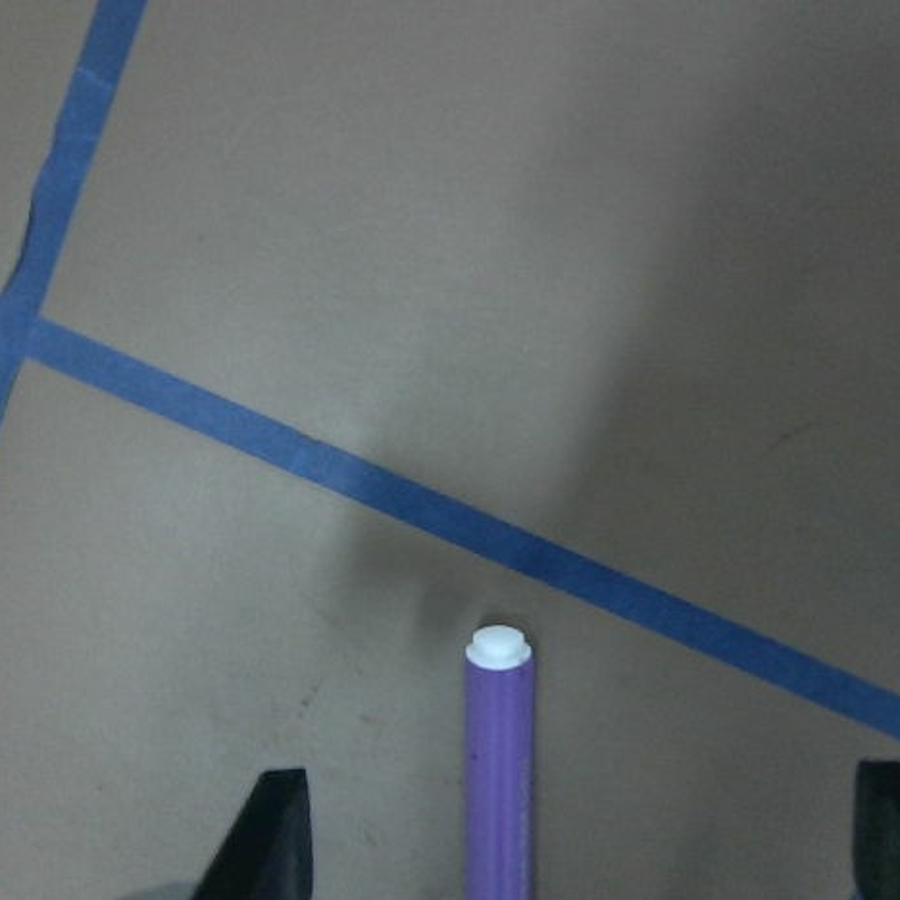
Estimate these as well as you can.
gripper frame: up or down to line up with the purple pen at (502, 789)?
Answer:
Down.
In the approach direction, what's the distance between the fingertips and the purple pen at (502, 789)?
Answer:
Approx. 4.4 cm.
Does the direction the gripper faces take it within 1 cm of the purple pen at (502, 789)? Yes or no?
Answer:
No.
